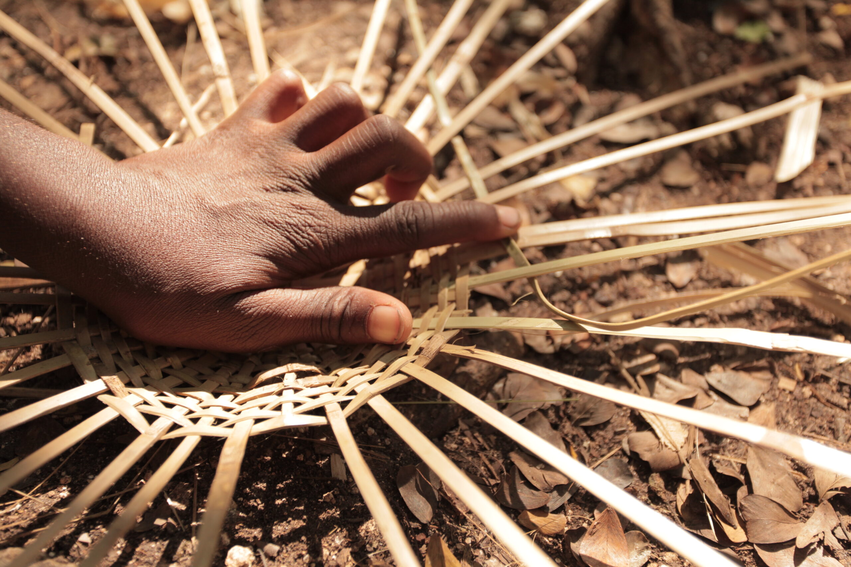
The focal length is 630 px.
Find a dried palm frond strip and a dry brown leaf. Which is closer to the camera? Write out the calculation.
Dried palm frond strip: at (629, 117), depth ≈ 27.2 cm
Dry brown leaf: at (711, 490), depth ≈ 20.4 cm
Compare the depths: 20.4 < 27.2
Answer: dry brown leaf
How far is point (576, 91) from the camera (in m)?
0.315
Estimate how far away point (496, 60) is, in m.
0.323
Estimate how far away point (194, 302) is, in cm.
20.5
